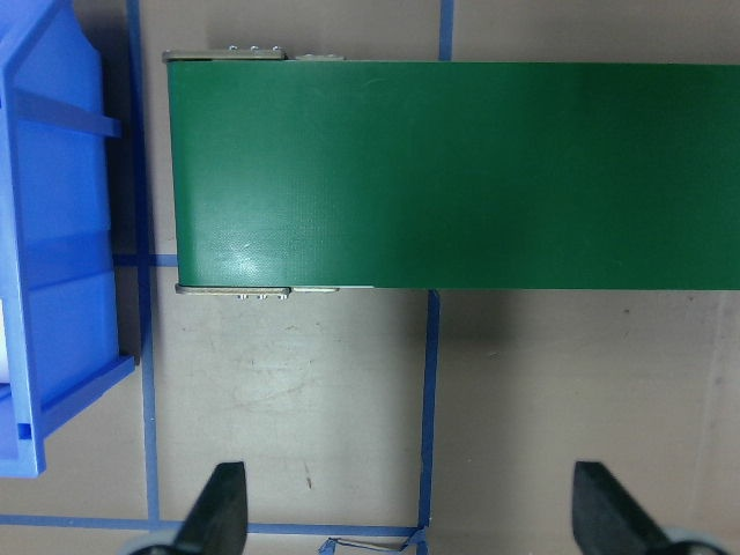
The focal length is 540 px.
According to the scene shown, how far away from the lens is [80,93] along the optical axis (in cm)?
37.5

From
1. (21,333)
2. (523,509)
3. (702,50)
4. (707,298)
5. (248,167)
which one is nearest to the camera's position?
(21,333)

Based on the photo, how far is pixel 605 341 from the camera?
1.467 feet

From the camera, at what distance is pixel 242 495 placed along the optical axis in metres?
0.143

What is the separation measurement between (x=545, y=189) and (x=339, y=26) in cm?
19.9

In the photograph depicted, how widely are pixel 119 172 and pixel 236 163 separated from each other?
13.0 cm

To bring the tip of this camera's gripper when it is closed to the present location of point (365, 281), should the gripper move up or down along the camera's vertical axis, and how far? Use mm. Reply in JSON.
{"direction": "up", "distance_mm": 56}

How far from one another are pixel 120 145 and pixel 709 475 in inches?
22.33

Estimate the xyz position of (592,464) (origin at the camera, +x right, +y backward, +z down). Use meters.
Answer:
(0.057, -0.140, 0.048)

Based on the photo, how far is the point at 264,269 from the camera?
0.368 meters

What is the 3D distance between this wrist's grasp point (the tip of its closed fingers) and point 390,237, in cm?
22.2

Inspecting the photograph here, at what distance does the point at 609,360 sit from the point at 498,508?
0.162m

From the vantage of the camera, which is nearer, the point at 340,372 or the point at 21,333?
the point at 21,333

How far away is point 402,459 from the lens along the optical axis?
46.5cm

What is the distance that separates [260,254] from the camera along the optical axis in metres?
0.367

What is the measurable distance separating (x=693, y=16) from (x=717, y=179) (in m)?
0.142

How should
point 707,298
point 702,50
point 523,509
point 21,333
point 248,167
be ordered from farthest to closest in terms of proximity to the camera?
point 523,509, point 707,298, point 702,50, point 248,167, point 21,333

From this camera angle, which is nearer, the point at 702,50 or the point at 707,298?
the point at 702,50

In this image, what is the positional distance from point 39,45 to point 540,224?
0.334 metres

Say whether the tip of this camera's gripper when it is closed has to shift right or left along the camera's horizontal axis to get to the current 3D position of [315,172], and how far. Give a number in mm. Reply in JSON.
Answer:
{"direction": "left", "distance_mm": 51}

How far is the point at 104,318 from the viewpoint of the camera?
1.378 ft

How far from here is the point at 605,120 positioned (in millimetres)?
353

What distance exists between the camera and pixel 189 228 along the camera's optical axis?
14.35 inches

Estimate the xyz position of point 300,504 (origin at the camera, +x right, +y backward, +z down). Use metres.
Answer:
(-0.064, -0.472, 0.198)

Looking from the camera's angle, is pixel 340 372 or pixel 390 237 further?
pixel 340 372

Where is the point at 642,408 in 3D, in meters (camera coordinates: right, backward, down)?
(0.229, -0.457, 0.110)

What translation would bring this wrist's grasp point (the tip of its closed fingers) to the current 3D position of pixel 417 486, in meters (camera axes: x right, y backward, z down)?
(0.027, -0.309, 0.123)
